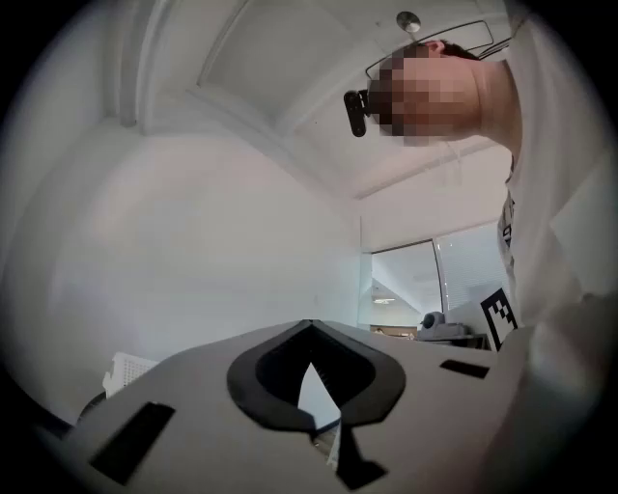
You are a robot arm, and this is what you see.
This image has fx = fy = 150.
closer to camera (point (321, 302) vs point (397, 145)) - Point (321, 302).
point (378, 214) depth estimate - 2.22 m.
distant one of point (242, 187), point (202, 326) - Point (242, 187).
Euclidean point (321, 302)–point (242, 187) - 1.16 m.
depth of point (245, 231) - 0.96 m.
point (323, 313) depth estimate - 1.26 m.
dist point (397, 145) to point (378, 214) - 1.09 m.
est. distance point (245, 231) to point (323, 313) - 0.97 m.
